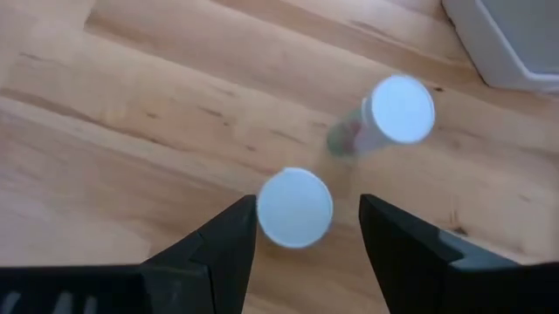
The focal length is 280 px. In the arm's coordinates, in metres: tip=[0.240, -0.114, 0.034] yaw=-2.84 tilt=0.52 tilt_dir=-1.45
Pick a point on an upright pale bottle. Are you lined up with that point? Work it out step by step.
Upright pale bottle: at (293, 209)
Where the gripper would land: (313, 204)
Offset right in the image ≈ -0.009 m
Offset up in the image ≈ -0.001 m
Image right, in the arm's axes = (cos(yaw), sin(yaw)) = (cos(-2.84), sin(-2.84)) = (-0.955, -0.297)
Image up, in the arm's axes = (-sin(yaw), cos(yaw)) = (0.297, -0.955)
Move = offset right × image right + offset up × image up = -0.009 × (-0.955, -0.297) + (-0.001) × (0.297, -0.955) = (0.008, 0.004) m
Target = tip + move = (0.240, -0.114) + (0.008, 0.004) = (0.248, -0.110) m
Length of the move = √(0.008² + 0.004²) = 0.009 m
Lined up (within 0.02 m)? 0.009 < 0.02, so yes
